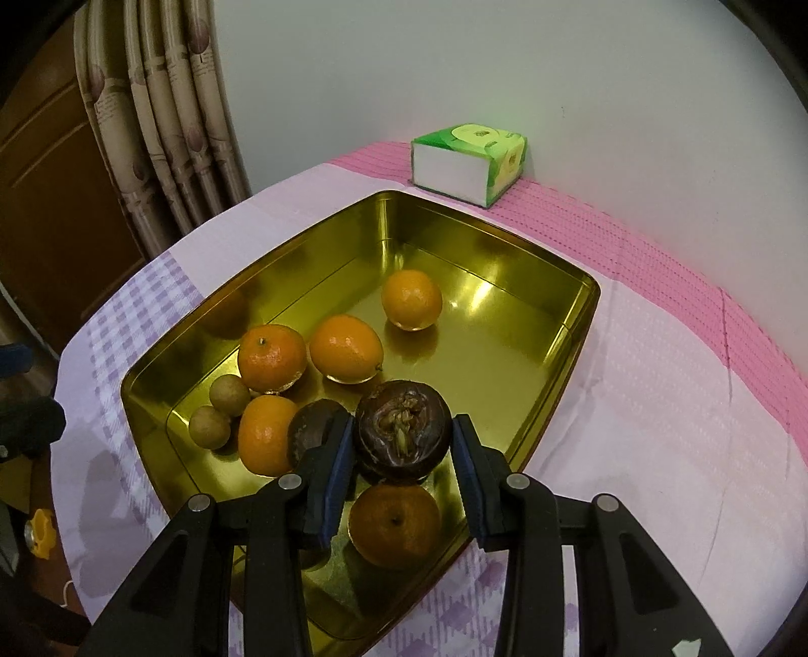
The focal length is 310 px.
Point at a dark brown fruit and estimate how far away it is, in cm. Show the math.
Position in the image: (402, 425)
Opposite edges: (398, 482), (406, 380)
Size in pixels = √((406 − 398)² + (482 − 380)²) = 102 px
Physical size ≈ 3.9 cm
Depth = focal length × physical size / size in pixels = 310 × 3.9 / 102 = 11.9 cm
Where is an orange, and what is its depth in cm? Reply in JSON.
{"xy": [270, 349], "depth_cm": 15.1}
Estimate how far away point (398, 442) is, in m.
0.106
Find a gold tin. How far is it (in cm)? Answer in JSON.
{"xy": [500, 352], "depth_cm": 18.6}
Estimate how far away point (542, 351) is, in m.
0.185
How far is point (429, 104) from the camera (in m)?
0.360
